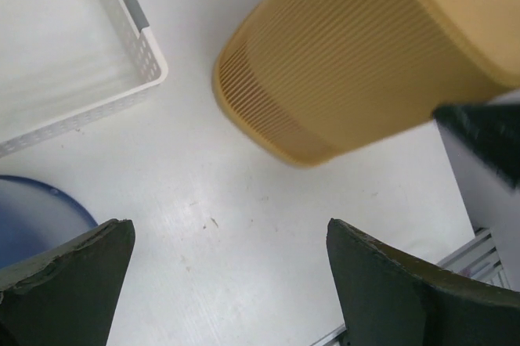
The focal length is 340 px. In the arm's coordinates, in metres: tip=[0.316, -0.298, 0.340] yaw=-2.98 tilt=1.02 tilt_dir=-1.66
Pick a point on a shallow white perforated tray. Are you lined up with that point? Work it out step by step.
Shallow white perforated tray: at (12, 71)
Going straight down, the gripper lands at: (138, 230)
Offset right in the image: about -0.157 m
Offset up in the image: about 0.194 m
Image right, in the arm's axes = (cos(yaw), sin(yaw)) = (cos(-2.98), sin(-2.98)) = (-0.987, -0.161)
Image up, in the arm's axes = (-sin(yaw), cos(yaw)) = (0.161, -0.987)
Move = offset right * image right + offset up * image up = -0.157 * (-0.987, -0.161) + 0.194 * (0.161, -0.987) = (0.186, -0.166) m
Goal = tip + move = (0.316, -0.298) + (0.186, -0.166) = (0.502, -0.464) m
Distance to move = sqrt(0.186^2 + (-0.166)^2) = 0.249 m
Lined up (within 0.02 m)? 0.249 >= 0.02, so no
